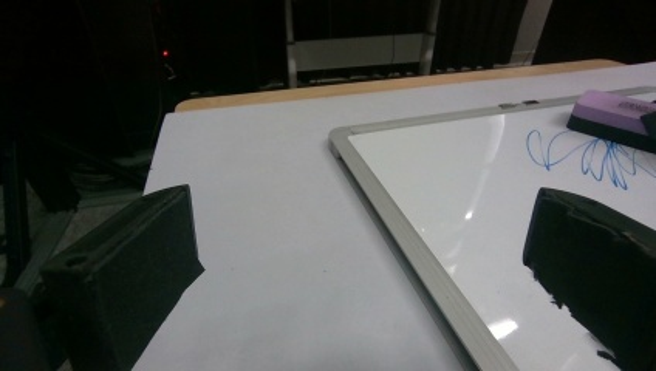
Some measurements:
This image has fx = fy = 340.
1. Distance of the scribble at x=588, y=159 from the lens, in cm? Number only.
28.9
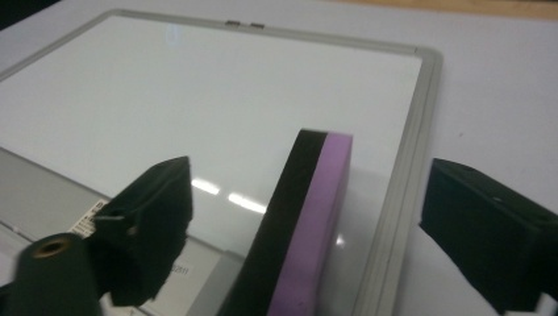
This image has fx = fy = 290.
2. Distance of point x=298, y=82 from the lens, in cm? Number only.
26.5
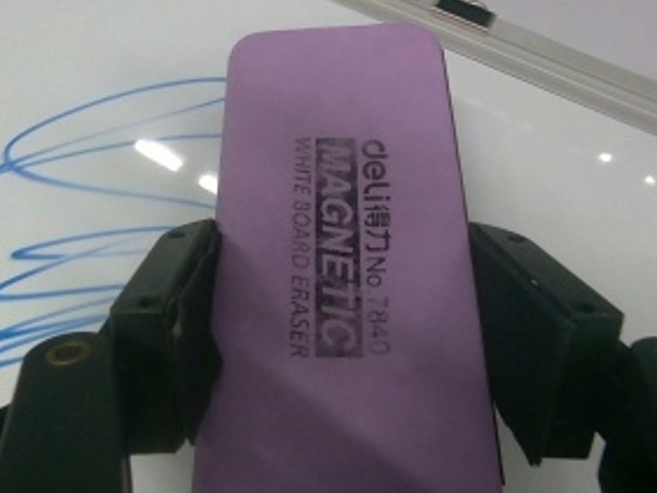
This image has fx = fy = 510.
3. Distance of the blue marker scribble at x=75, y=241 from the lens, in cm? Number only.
12.8
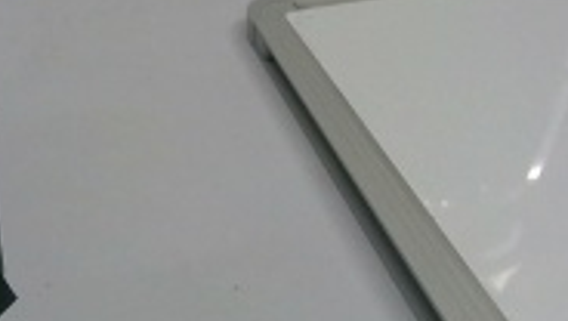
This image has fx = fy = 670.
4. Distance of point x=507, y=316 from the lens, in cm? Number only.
18.7
